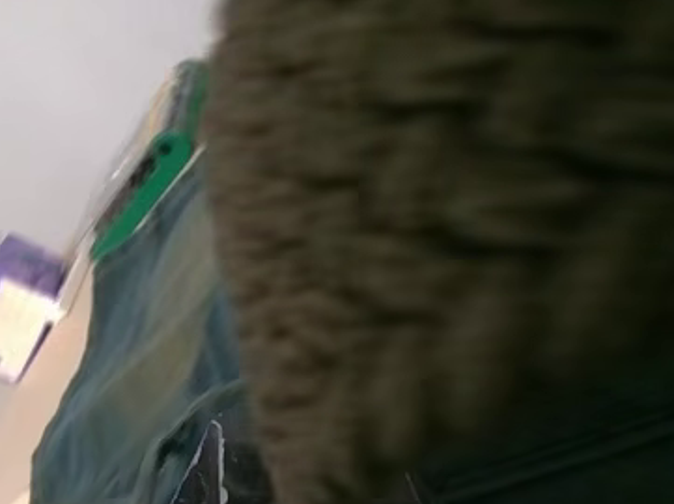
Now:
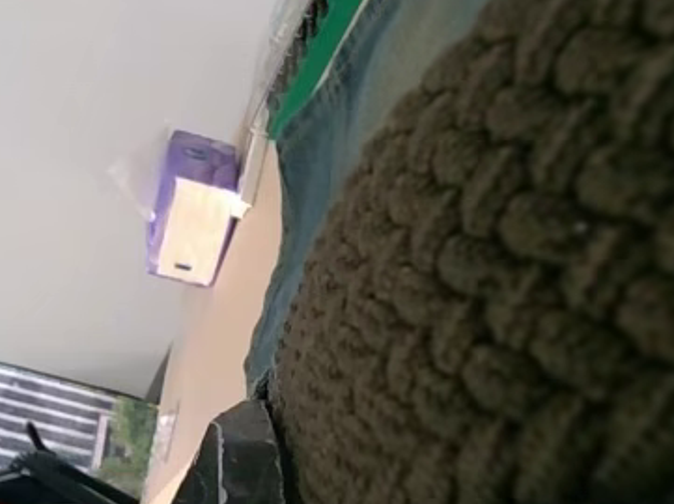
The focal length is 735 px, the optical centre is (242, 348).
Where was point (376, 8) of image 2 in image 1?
[188, 181]
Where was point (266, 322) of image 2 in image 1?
[58, 420]
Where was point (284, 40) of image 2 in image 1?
[116, 183]
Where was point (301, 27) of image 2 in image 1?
[131, 177]
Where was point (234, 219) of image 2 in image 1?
[49, 323]
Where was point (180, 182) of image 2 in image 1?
[4, 282]
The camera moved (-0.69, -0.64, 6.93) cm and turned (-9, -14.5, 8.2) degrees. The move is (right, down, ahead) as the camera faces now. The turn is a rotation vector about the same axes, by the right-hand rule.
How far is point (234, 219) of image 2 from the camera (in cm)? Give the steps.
Match in image 1: (49, 323)
Lens distortion: small
With the camera's turn undone = (49, 323) rotated by (9, 14.5, -8.2) degrees = (228, 223)
Parallax in x = 228 - 234 = -6 px, too small to triangulate
Depth by eye ~ 62.7 cm
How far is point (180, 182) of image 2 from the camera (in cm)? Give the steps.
Match in image 1: (4, 282)
Lens distortion: small
With the camera's turn undone = (4, 282) rotated by (9, 14.5, -8.2) degrees = (180, 190)
Parallax in y = 190 - 182 = 8 px, too small to triangulate
Depth by eye ~ 61.5 cm
